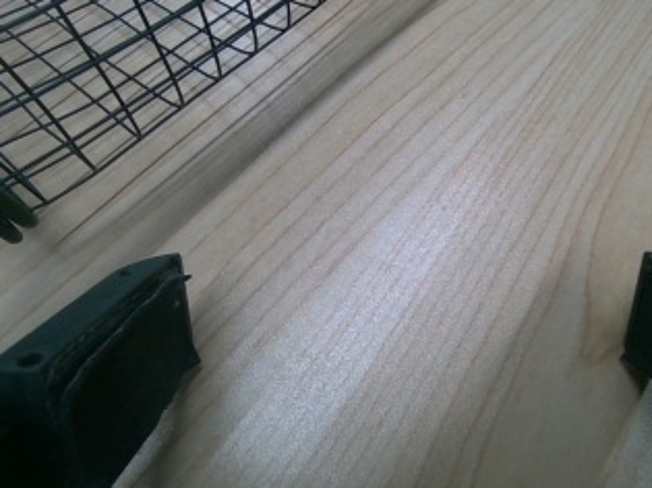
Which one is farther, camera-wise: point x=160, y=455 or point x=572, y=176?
point x=572, y=176
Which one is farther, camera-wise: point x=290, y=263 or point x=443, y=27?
point x=443, y=27
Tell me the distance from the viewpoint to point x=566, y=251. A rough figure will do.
roughly 0.10 m
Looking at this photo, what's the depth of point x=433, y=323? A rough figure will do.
roughly 0.10 m
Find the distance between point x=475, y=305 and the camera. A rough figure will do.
roughly 0.10 m
